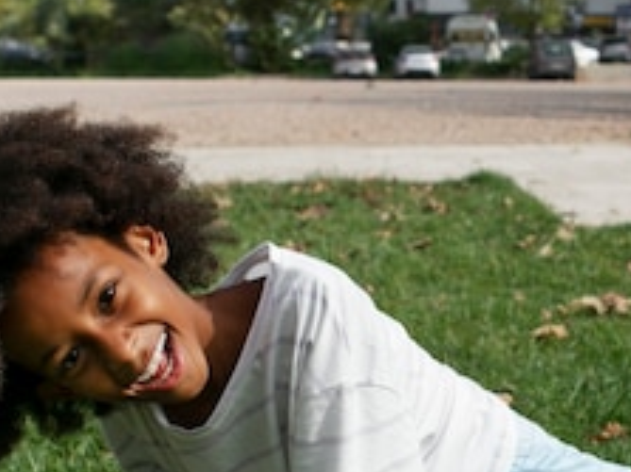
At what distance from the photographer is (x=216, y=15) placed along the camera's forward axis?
172ft

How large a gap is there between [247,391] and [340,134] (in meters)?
14.6

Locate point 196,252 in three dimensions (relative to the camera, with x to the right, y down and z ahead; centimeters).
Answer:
(-19, 3, 224)

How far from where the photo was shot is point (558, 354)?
413cm

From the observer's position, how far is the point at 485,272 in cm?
561

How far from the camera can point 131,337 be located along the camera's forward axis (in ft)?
6.29

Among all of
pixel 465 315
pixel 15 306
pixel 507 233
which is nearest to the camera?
pixel 15 306

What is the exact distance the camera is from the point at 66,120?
2.14m

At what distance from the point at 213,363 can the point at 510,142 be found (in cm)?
1273

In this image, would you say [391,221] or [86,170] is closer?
[86,170]

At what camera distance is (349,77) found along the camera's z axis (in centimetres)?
4572

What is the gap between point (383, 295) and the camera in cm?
517

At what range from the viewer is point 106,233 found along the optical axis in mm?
2030

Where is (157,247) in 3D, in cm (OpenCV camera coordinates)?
(-23, 2, 212)

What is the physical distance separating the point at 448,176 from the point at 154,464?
7856 millimetres

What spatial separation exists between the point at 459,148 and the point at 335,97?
15760 mm

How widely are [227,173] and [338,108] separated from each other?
1311 cm

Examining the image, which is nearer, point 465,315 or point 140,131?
point 140,131

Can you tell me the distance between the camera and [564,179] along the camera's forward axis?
9.58m

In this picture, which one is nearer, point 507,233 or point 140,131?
point 140,131

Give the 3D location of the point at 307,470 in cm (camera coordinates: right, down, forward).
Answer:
(-1, 33, 194)

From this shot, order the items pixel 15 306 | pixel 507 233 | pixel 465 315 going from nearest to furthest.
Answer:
pixel 15 306 < pixel 465 315 < pixel 507 233

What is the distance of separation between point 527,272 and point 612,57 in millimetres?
58343
